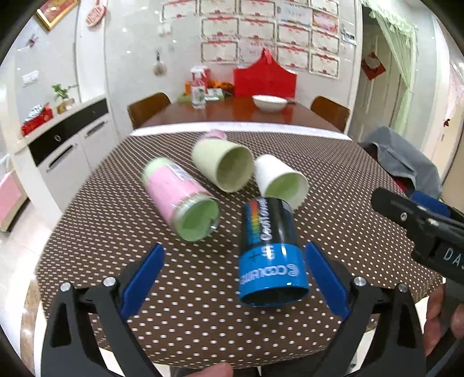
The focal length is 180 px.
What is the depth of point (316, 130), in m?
0.600
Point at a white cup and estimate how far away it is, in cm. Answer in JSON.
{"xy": [279, 181], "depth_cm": 26.6}
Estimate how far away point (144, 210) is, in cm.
27.7
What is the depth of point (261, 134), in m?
0.529
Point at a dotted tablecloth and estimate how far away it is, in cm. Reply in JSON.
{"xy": [202, 304], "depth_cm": 16.9}
